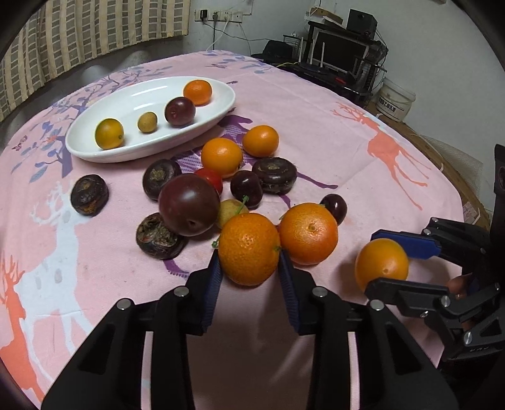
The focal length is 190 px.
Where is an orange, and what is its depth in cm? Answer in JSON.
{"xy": [248, 248], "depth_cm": 10.1}
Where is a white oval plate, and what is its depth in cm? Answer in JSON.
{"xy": [132, 104], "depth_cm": 25.7}
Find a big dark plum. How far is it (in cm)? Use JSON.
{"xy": [188, 205], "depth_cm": 11.0}
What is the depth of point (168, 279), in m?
0.12
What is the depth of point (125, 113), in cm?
24.1
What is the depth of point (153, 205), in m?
0.15
